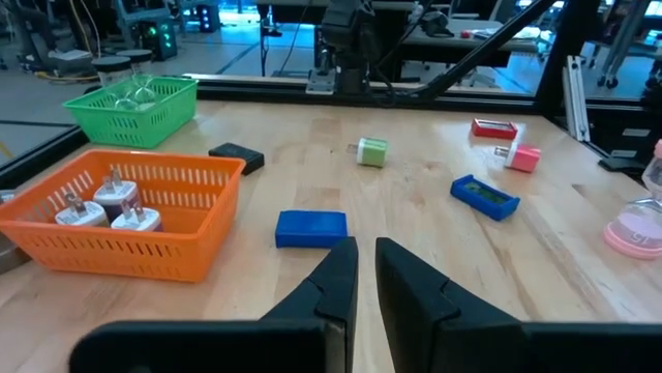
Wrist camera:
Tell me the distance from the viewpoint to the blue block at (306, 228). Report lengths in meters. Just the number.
0.290
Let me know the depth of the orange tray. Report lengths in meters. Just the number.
0.314
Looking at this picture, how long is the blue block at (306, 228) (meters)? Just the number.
0.060
